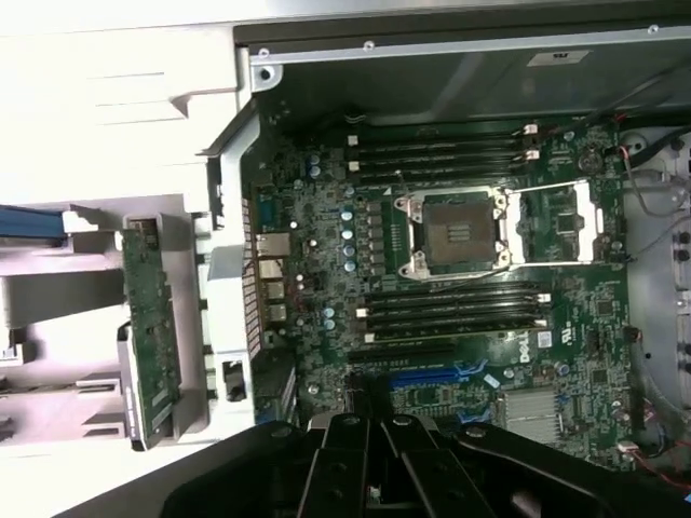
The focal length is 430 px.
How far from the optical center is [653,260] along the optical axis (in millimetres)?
371

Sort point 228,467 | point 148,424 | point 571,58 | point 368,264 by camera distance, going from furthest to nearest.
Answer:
point 368,264 → point 148,424 → point 571,58 → point 228,467

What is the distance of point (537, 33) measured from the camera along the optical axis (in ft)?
0.66

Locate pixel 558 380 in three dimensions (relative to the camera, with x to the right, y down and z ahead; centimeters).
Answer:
(18.1, 9.8, 35.7)

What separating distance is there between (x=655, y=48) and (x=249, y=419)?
11.47 inches

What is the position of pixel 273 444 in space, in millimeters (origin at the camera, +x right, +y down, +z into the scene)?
(-16, 41, 96)

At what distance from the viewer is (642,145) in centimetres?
36.7

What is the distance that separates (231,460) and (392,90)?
0.25 metres

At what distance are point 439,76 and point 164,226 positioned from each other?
226mm

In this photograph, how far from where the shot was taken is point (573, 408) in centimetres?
35.8

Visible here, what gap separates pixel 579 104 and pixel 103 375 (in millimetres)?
442

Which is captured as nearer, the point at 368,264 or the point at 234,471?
the point at 234,471

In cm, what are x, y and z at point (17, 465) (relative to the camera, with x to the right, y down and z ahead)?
(-29.1, 18.0, 37.5)

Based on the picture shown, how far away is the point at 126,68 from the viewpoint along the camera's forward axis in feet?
1.20

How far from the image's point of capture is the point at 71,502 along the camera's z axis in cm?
37.3

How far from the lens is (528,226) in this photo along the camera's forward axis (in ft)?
1.16

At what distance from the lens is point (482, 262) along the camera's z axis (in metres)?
0.35

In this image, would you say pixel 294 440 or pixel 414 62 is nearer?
pixel 294 440

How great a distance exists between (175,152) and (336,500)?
355 millimetres

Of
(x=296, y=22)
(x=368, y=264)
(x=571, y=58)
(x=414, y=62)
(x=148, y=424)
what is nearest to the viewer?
(x=296, y=22)

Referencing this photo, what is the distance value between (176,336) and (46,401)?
0.13m

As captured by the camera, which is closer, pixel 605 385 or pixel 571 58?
pixel 571 58

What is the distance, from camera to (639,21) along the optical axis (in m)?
0.20
